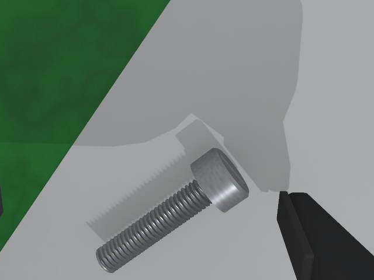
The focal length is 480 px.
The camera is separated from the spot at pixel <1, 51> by 4.7 inches.
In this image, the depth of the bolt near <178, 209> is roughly 4.7 inches.
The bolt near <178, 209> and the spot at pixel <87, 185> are 1.1 inches apart.
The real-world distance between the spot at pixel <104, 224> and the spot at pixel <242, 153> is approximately 1.7 inches.
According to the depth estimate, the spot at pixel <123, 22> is 4.6 inches from the camera.
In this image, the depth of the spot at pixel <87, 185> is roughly 5.1 inches.
